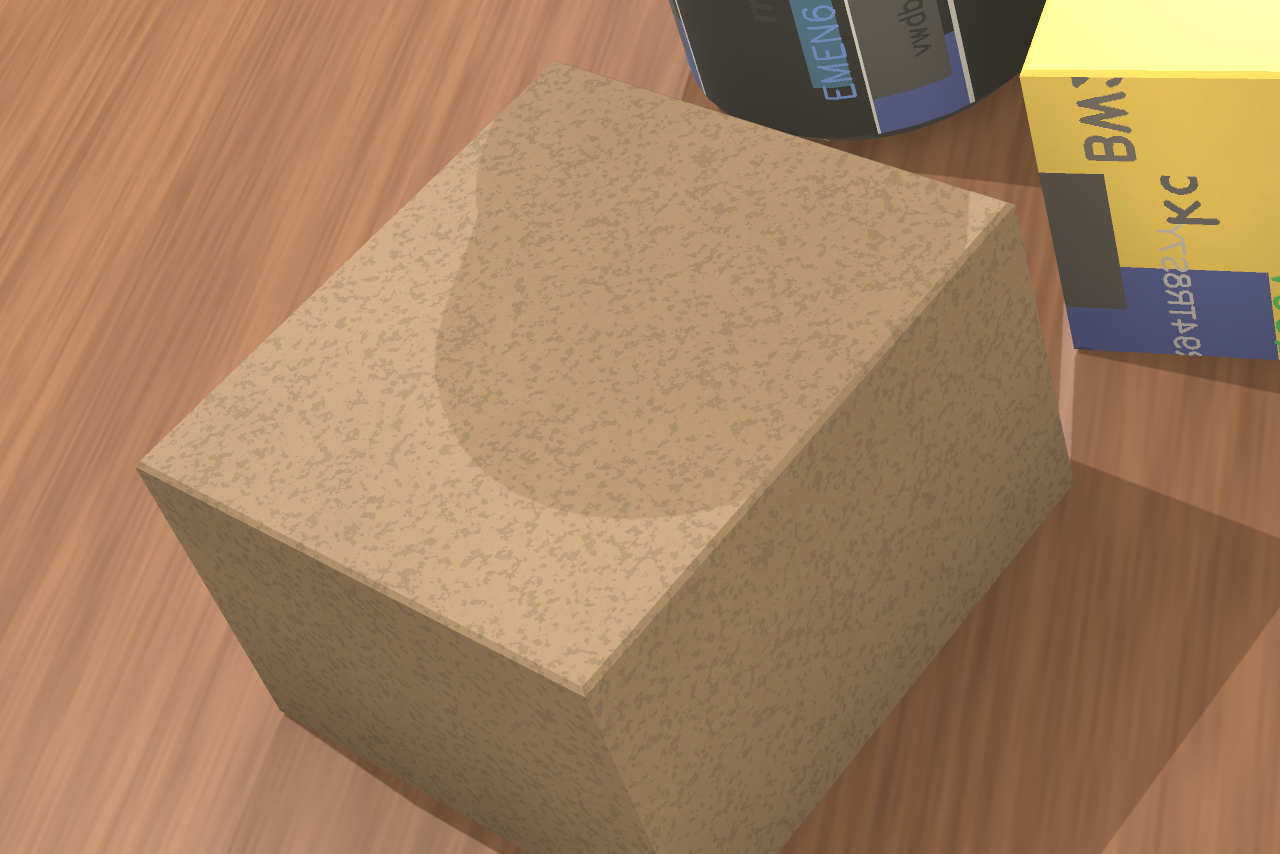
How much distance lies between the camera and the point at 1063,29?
39.2 cm

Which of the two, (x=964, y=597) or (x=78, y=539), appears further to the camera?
(x=78, y=539)

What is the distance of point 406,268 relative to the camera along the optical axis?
1.287 feet

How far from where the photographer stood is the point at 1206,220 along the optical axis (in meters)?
0.398

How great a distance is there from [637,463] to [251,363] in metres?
0.071

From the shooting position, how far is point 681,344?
1.194 feet

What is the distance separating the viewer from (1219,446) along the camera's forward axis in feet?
1.336

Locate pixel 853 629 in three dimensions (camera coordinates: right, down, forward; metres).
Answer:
(0.031, 0.030, 0.370)

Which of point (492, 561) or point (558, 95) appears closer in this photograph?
point (492, 561)

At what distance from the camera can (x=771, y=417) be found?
1.145 feet

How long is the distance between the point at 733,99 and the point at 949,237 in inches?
5.02

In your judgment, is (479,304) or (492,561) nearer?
(492,561)

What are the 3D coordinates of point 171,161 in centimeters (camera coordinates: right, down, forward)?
(-10.0, -5.7, 53.9)

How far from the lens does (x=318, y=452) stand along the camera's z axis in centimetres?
36.8

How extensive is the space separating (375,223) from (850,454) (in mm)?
178

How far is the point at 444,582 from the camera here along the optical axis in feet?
1.128

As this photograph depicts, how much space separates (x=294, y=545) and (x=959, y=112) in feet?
0.598
